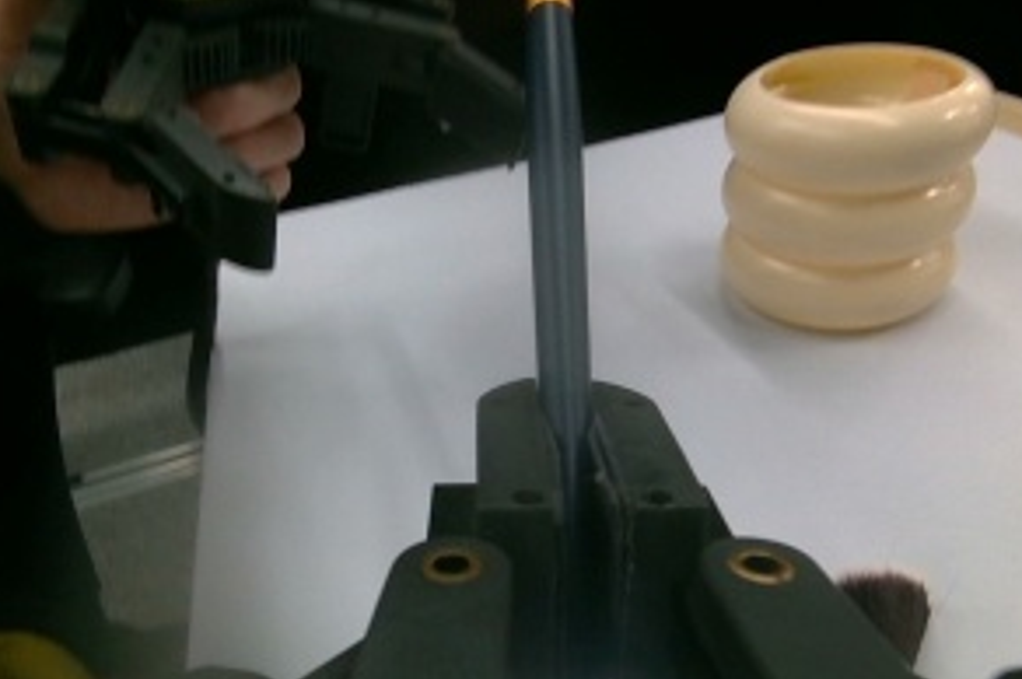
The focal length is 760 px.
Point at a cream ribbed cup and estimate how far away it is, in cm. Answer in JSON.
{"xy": [855, 117], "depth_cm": 28.2}
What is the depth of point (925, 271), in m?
0.317
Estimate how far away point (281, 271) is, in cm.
47.6
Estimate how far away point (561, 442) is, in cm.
9.7
